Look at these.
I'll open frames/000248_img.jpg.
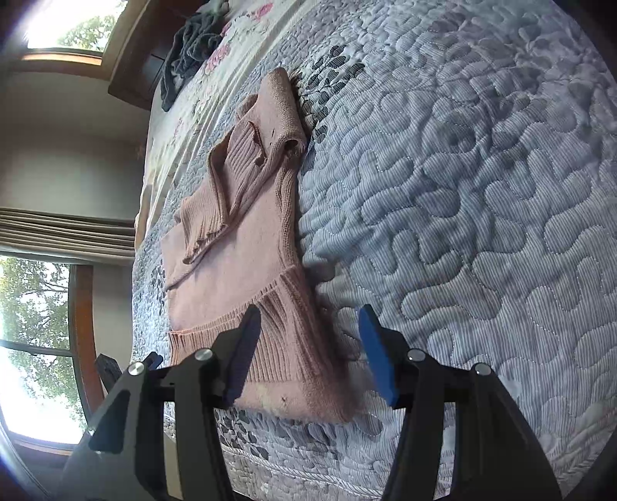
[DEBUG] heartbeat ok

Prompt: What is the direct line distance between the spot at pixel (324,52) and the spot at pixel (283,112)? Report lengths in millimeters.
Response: 103 mm

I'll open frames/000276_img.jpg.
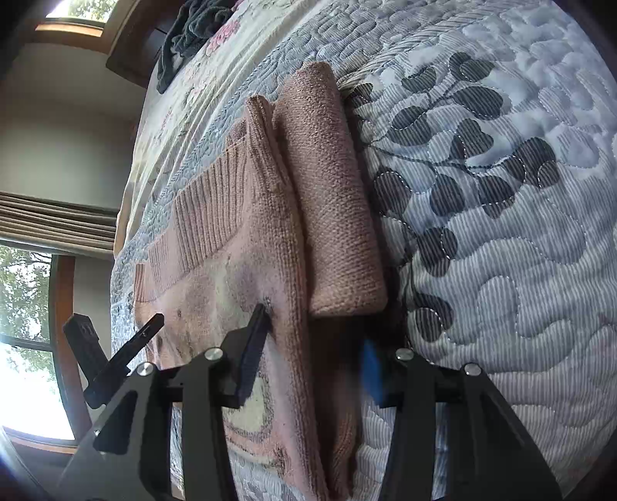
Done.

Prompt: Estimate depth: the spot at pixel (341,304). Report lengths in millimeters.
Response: 88 mm

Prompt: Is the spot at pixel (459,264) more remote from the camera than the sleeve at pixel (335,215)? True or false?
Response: false

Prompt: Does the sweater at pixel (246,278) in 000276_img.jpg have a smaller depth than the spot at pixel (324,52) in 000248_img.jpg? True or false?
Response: true

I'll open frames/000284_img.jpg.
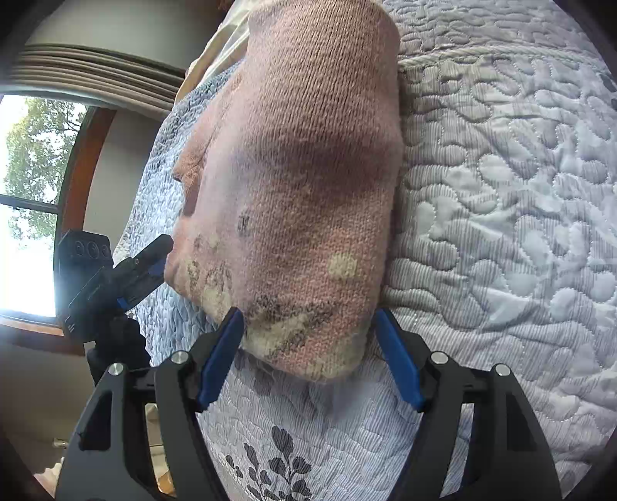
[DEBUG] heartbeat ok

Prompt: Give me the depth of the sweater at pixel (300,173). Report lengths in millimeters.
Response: 105 mm

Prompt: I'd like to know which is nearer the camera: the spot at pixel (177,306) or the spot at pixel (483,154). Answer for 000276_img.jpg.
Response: the spot at pixel (483,154)

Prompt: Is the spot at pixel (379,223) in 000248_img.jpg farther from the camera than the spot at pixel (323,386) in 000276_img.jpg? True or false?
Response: true

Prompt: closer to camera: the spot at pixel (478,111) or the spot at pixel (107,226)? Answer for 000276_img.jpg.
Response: the spot at pixel (478,111)

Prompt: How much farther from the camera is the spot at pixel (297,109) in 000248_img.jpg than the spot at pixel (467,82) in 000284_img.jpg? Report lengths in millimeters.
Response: 137 mm

